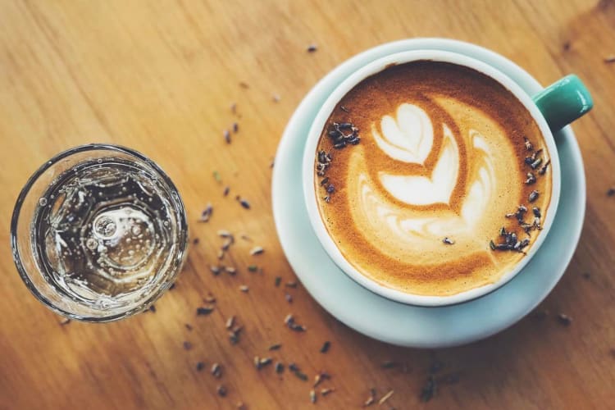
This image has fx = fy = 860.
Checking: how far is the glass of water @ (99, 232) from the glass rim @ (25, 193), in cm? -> 4.4 centimetres.
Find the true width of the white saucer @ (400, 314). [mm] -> 134 millimetres.
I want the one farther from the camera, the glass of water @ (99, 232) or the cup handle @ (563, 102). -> The glass of water.
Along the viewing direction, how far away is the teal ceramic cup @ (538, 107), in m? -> 0.350 metres.
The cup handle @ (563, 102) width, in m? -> 0.017 metres.
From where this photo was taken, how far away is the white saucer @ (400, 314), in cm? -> 37.4 centimetres.
